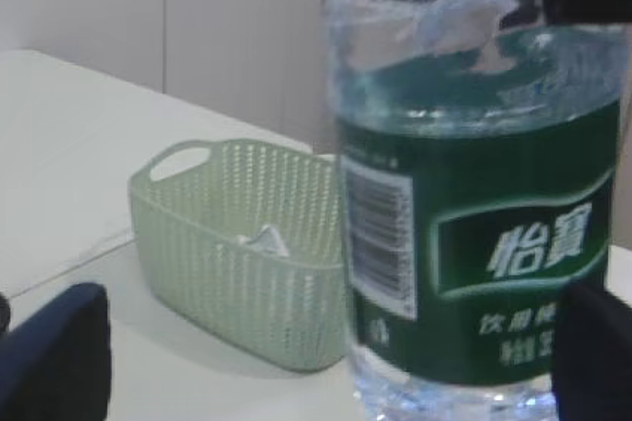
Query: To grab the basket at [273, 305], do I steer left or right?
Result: Left
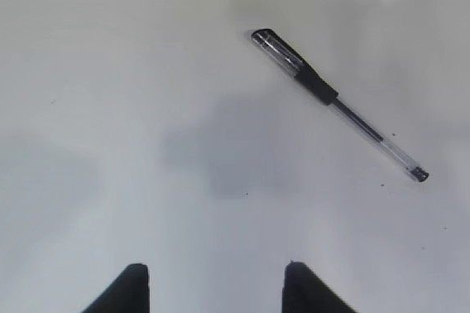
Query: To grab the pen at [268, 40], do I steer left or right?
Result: Right
